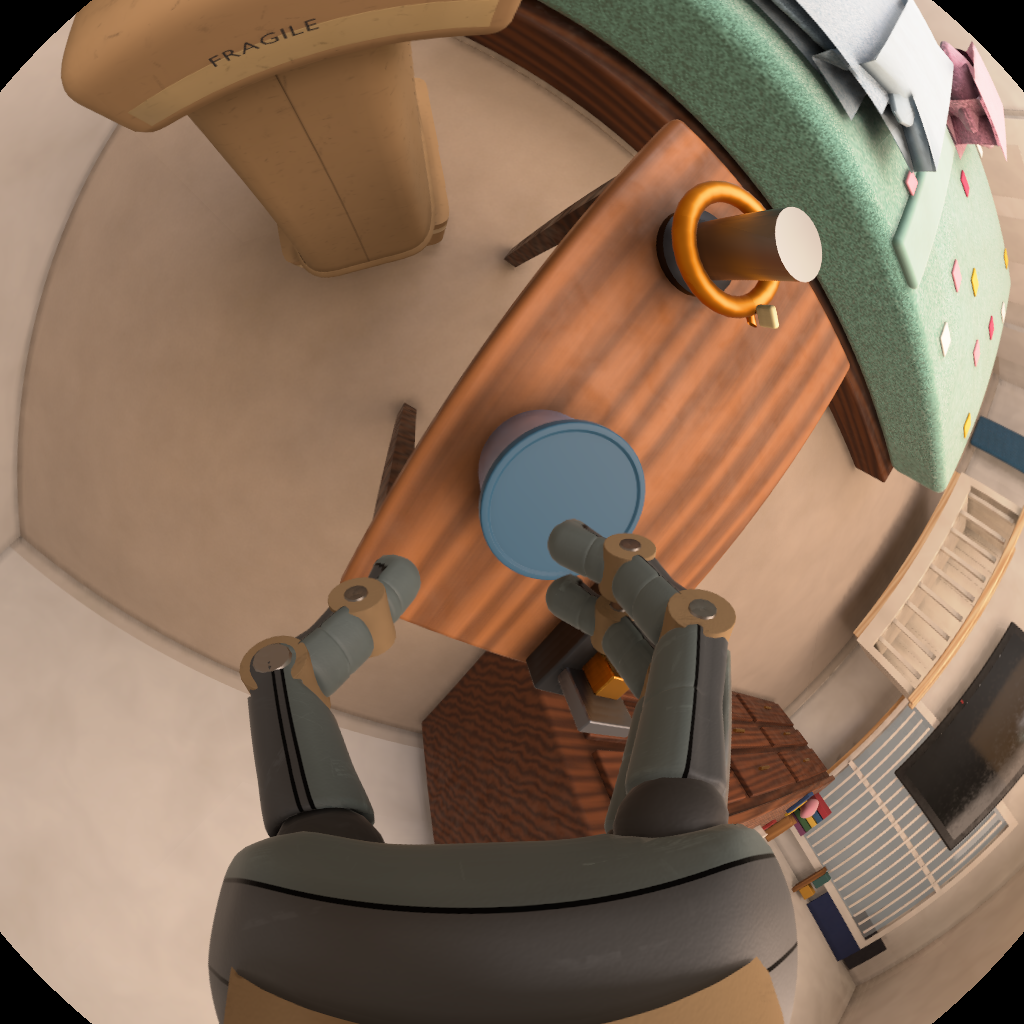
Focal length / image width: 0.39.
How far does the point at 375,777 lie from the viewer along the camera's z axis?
136.9 cm

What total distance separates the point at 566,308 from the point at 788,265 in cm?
18.1

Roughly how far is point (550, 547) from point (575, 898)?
8.9cm

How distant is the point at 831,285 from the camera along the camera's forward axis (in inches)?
31.74

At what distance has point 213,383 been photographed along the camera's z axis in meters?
0.878

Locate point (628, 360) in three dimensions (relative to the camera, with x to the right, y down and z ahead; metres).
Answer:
(0.105, -0.136, 0.332)

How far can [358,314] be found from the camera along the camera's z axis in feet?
2.981

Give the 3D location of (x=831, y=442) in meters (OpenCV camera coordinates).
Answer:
(1.543, -0.336, 1.476)

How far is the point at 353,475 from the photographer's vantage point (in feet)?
3.632

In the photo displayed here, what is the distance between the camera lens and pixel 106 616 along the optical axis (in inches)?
39.58

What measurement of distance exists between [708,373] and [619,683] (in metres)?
0.337

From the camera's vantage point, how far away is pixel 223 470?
996 mm

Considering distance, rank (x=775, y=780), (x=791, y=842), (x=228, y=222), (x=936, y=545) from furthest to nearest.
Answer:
(x=791, y=842) → (x=936, y=545) → (x=775, y=780) → (x=228, y=222)

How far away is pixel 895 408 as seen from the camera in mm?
992

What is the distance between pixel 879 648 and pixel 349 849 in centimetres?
344.5

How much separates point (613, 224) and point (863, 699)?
13.664ft

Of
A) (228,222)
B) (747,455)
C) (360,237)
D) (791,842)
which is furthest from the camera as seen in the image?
(791,842)

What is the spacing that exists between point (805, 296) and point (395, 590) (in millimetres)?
516

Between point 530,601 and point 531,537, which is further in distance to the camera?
point 530,601

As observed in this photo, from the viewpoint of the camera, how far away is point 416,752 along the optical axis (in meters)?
1.618

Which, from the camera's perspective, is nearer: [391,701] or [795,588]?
[391,701]

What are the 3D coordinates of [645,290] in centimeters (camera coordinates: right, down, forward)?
(11.9, -19.7, 30.4)

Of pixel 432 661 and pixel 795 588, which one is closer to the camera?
pixel 432 661
